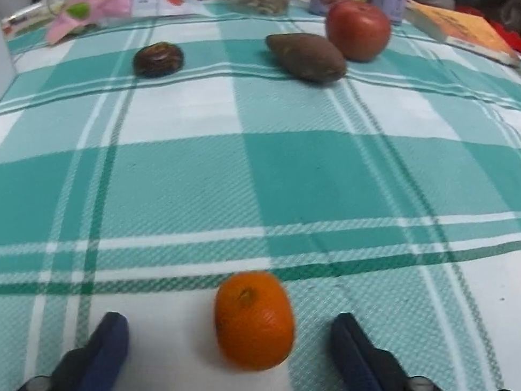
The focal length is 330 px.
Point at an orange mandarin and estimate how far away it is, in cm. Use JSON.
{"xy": [254, 320], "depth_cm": 9.3}
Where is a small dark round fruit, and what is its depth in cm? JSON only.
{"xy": [158, 60], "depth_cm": 23.9}
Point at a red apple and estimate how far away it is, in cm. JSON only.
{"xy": [358, 30], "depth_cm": 24.4}
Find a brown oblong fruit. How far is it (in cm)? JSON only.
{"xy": [305, 57], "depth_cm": 22.1}
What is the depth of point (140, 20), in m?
0.350
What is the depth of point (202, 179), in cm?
16.9
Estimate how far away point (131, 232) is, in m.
0.149
